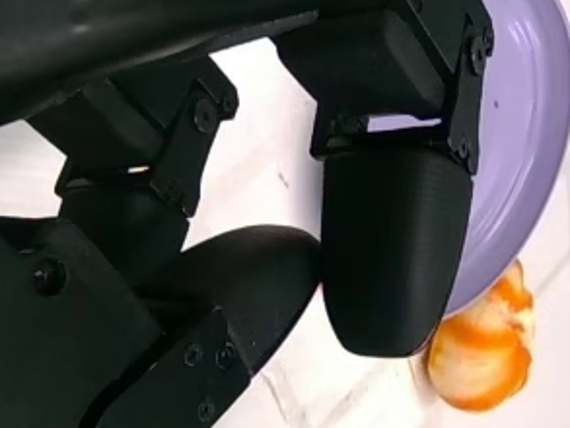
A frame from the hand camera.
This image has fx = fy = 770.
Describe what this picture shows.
Black robotic fingers reach over a pale surface, with part of a light purple plate at the right and an orange-and-white object beside its edge.
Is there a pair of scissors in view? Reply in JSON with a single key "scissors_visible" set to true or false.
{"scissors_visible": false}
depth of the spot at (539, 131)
Roughly 46.3 centimeters
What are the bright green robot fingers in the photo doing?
The robot fingers are black, not bright green, and they are held over a pale surface.
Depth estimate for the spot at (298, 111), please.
Roughly 34.5 centimeters
